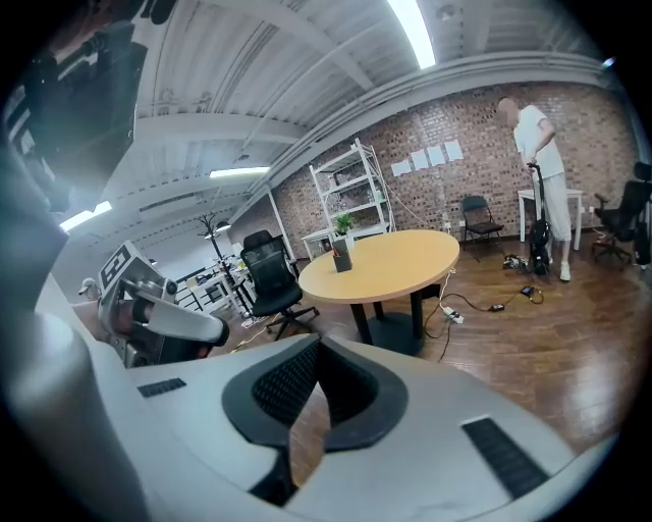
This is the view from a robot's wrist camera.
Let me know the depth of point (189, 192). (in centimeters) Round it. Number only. 261
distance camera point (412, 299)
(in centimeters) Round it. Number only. 90
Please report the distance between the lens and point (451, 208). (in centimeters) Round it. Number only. 186
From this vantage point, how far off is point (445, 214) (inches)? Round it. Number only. 77
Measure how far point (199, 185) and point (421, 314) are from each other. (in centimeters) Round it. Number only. 436
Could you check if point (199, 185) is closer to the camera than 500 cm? Yes.
